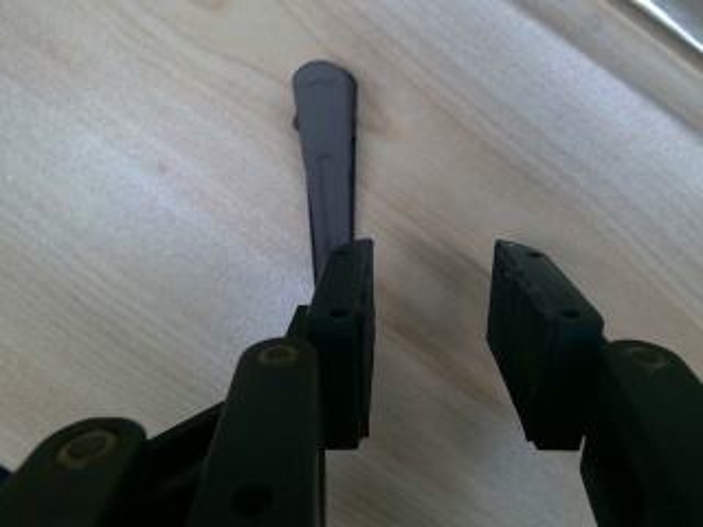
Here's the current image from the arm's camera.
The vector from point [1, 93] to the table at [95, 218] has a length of 3.6 centimetres.
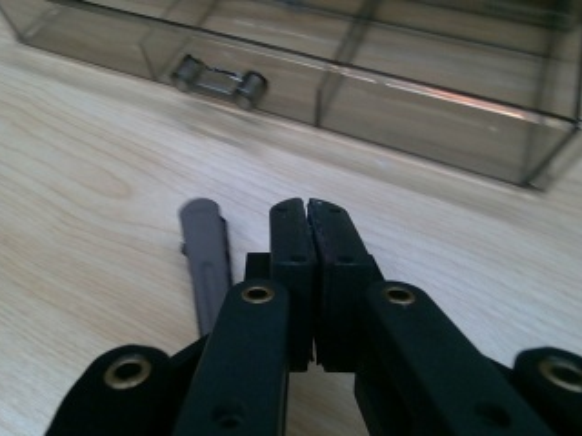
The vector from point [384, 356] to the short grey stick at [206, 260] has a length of 6.1 centimetres.
